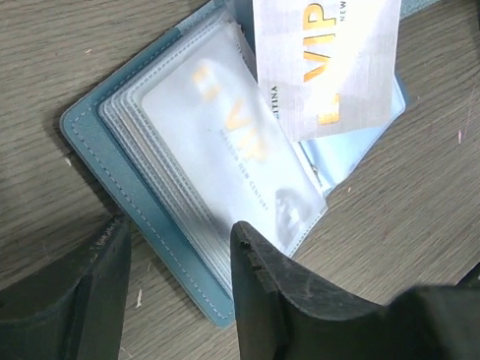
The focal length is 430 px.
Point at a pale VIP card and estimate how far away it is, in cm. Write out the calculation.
Location: (326, 17)
Opposite edges: (256, 39), (395, 39)
Size in pixels = 395 - 256 = 139 px
Actual size ≈ 5.2 cm
Distance from the camera = focal length · actual size / size in pixels = 430 · 5.2 / 139 = 16.1 cm
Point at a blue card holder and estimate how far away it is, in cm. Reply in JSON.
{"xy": [334, 152], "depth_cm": 19.3}
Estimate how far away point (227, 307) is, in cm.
16.9
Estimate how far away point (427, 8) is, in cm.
24.0
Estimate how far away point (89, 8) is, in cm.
13.9
